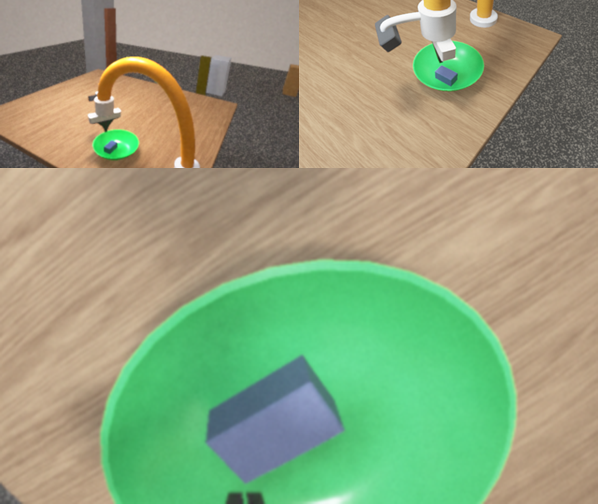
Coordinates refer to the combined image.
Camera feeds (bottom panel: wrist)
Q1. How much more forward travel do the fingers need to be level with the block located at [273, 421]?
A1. 5.2 centimeters.

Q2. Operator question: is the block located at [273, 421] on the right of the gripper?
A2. Yes.

